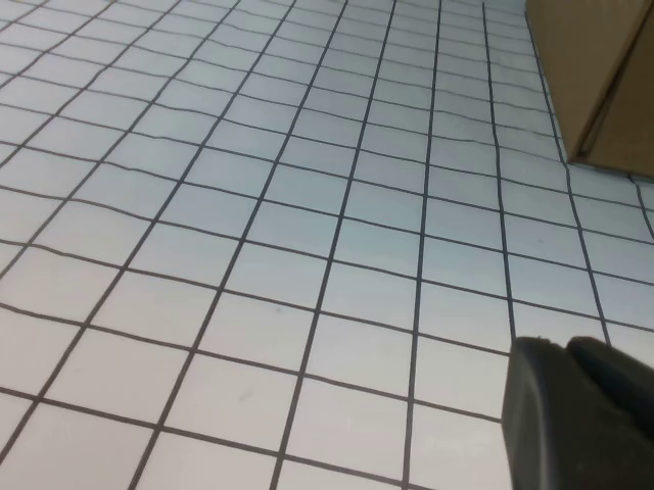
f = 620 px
Q1. Need the closer of the point at (511, 239) and the point at (385, 382) to the camera. Reply in plain English.
A1. Between the point at (511, 239) and the point at (385, 382), the one more in the foreground is the point at (385, 382).

Q2. Determine the distance from the point at (511, 239) to the point at (275, 456). Give it in metres. Round it. Reply in plain English.
A2. The Euclidean distance from the point at (511, 239) to the point at (275, 456) measures 0.19 metres.

Q3. Tell me if the point at (300, 259) is nearer to the camera than 0.7 metres. True or false?
A3. True.

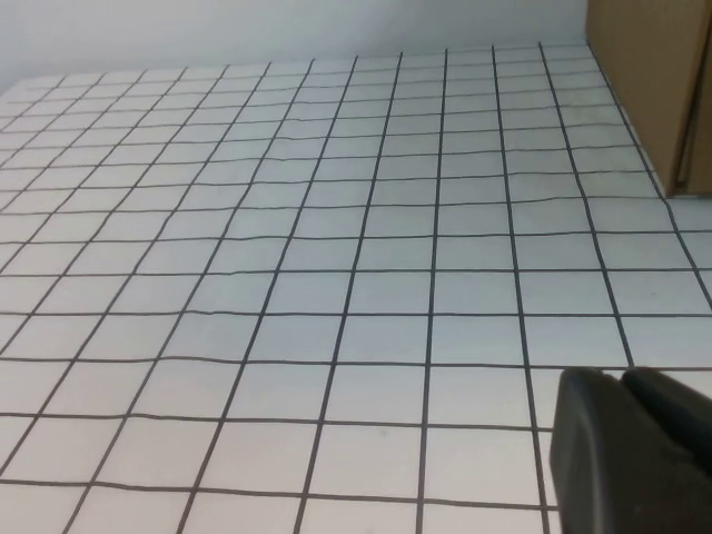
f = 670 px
Q4. Need the closer of the point at (606, 510) and the point at (491, 168) to the camera. Reply in plain English.
A4. Between the point at (606, 510) and the point at (491, 168), the one more in the foreground is the point at (606, 510).

Q5. Determine the distance from the point at (606, 510) to the point at (491, 168). Give it in metres. Round it. Reply in plain English.
A5. The Euclidean distance from the point at (606, 510) to the point at (491, 168) measures 0.43 metres.

Q6. Tell me if the point at (333, 209) is nearer to the camera than 0.2 metres. True or false?
A6. False.

